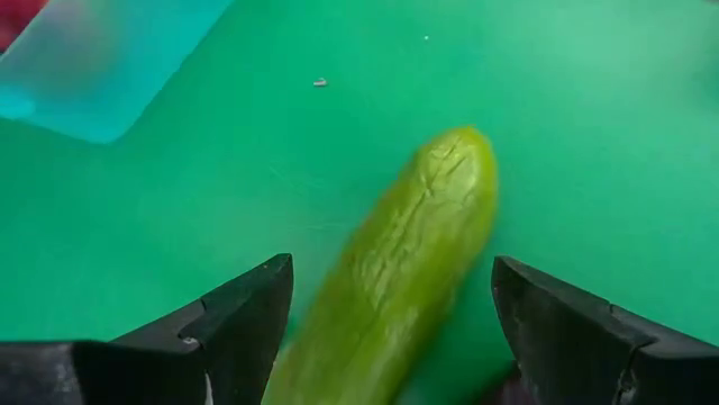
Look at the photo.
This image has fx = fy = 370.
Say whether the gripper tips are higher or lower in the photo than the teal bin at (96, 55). lower
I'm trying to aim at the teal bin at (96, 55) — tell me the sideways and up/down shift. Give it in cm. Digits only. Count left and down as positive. (+14.7, -6.5)
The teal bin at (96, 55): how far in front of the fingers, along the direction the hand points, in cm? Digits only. 10.2
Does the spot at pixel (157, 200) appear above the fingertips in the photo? yes
